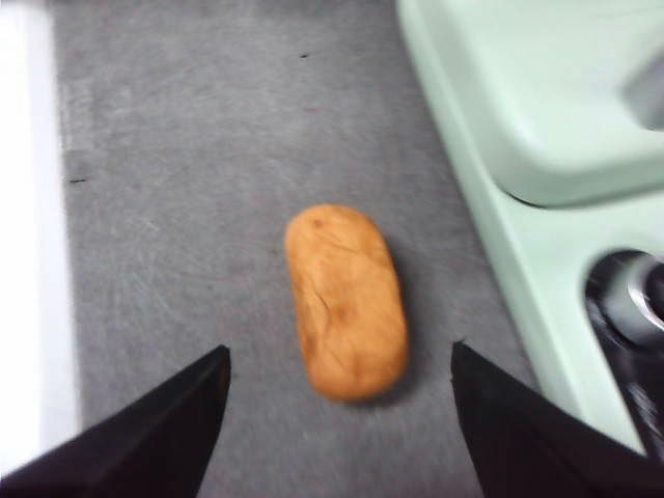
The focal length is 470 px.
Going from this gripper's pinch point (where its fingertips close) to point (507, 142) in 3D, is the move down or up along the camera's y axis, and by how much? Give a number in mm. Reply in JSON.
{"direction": "up", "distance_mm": 74}

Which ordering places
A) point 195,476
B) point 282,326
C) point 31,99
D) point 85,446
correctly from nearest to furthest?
point 85,446
point 195,476
point 282,326
point 31,99

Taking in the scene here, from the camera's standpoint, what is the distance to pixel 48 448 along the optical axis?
0.215 m

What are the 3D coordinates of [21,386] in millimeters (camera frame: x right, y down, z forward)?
(-152, 66, 224)

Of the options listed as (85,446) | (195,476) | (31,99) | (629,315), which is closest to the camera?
(85,446)

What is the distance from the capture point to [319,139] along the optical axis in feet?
0.936

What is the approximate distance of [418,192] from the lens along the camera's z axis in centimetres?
27.6

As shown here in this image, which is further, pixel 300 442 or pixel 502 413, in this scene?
pixel 300 442

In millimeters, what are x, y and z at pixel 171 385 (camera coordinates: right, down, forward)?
(-35, 29, 98)

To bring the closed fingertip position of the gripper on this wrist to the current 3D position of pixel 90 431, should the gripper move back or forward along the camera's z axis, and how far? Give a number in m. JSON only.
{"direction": "back", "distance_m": 0.042}

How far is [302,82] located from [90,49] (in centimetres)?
13.7

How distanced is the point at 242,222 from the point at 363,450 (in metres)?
0.135

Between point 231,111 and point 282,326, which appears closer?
point 282,326

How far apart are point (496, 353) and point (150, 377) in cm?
17.4

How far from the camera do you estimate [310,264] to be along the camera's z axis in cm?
20.6

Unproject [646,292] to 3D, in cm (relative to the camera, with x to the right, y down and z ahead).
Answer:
(11.7, 1.7, 18.0)

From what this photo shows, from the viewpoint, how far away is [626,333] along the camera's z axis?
0.618 ft

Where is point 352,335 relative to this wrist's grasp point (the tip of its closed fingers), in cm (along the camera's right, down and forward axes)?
(0.4, 0.7, 7.3)

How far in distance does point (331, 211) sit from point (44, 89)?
204 millimetres

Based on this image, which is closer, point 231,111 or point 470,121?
point 470,121

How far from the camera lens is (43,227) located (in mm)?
254

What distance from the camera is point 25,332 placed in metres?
0.233

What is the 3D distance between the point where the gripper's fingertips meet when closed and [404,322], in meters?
0.085

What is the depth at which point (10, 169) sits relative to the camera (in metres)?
0.266

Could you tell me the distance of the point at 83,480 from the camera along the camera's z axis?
0.068 metres

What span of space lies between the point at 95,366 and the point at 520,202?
21.6 cm

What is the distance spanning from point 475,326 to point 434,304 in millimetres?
24
